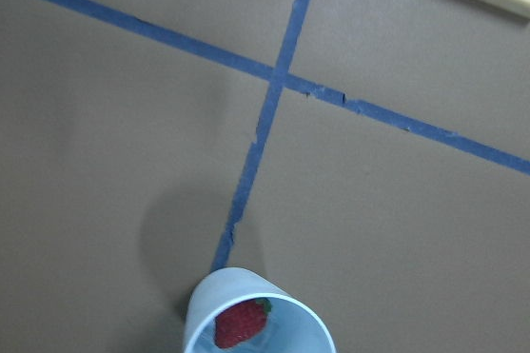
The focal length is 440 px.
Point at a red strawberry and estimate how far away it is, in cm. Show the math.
Position in the image: (241, 321)
Edges: (215, 335), (270, 307)
Size in the image = sqrt((270 - 215)^2 + (335 - 307)^2) = 62 px
Actual size: about 3.8 cm
Depth = focal length * actual size / size in the image = 440 * 3.8 / 62 = 27.0 cm
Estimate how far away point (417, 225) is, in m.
0.31
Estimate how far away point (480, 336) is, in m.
0.32
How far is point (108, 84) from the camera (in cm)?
28.2
